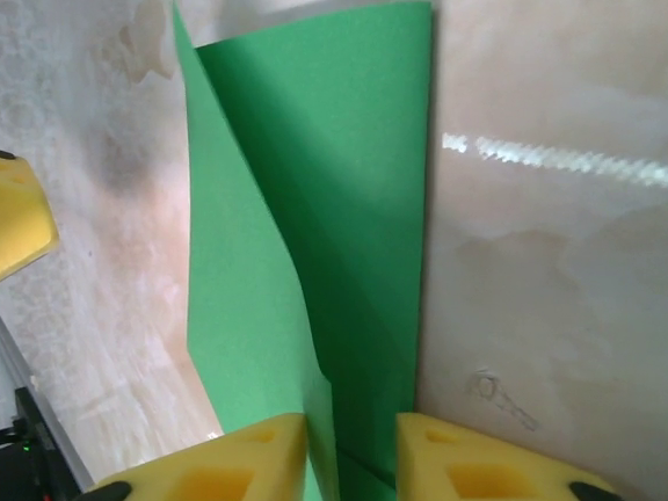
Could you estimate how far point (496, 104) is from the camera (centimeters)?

7.5

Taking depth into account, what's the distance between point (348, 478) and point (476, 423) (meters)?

0.036

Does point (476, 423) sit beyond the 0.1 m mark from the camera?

no

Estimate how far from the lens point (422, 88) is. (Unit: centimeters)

8.2

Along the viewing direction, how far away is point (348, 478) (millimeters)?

105

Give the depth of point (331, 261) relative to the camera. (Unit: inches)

4.0

